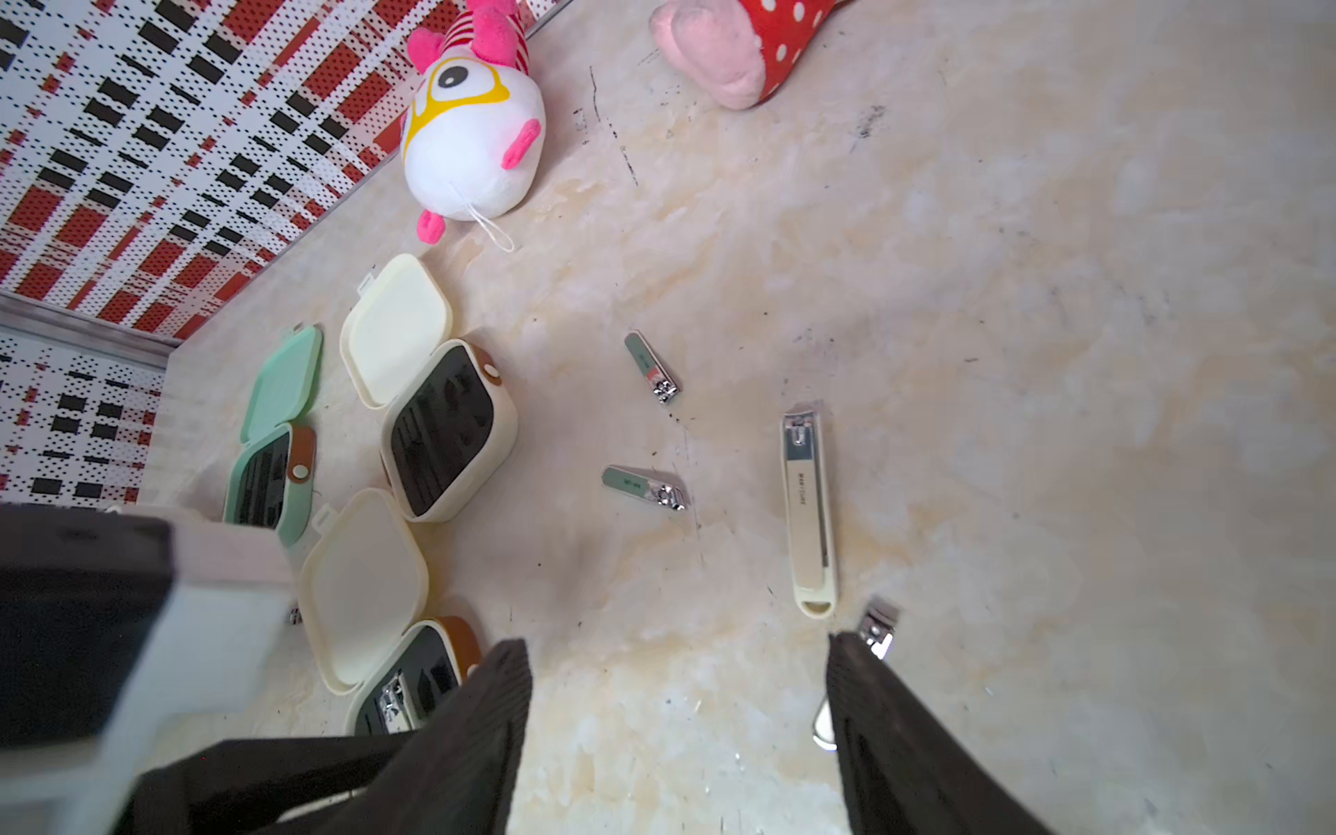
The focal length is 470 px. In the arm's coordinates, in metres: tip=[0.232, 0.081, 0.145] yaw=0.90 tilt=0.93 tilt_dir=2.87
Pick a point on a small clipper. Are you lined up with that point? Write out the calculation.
Small clipper: pixel (804, 471)
Going straight down, the gripper lands at: (815, 639)
Error right in the image ≈ 0.004 m
Error up in the image ≈ 0.069 m
Image right, in the arm's axes = (cos(yaw), sin(yaw)) = (cos(0.90), sin(0.90)) = (0.622, 0.783)
Image up, in the arm's axes = (-sin(yaw), cos(yaw)) = (-0.783, 0.622)
Move = error right · image right + error up · image up = 0.004 · (0.622, 0.783) + 0.069 · (-0.783, 0.622) = (-0.052, 0.046) m
Goal = tip + move = (0.232, 0.081) + (-0.052, 0.046) = (0.180, 0.127) m
Distance to move = √((-0.052)² + 0.046²) = 0.069 m
Lined up (within 0.02 m)? 0.069 ≥ 0.02, so no
